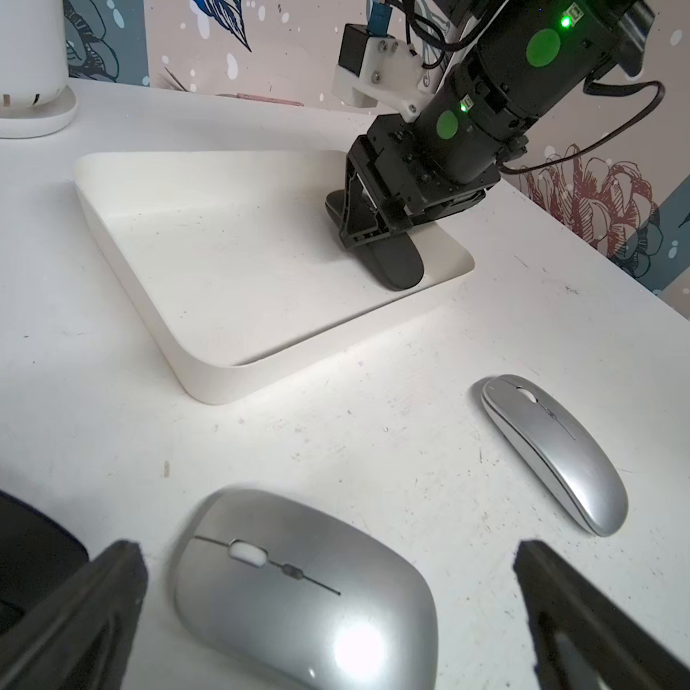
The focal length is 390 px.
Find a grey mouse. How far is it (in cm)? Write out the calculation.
Position in the image: (294, 593)
Edges: (185, 545), (437, 651)
Span in pixels = sqrt((437 - 185)**2 + (651 - 545)**2) = 273 px
Physical span ~ 10.9 cm
Distance from the camera = focal length * physical span / span in pixels = 390 * 10.9 / 273 = 15.6 cm
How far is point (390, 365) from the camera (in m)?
0.28
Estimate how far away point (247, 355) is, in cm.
24.1
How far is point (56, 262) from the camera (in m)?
0.24
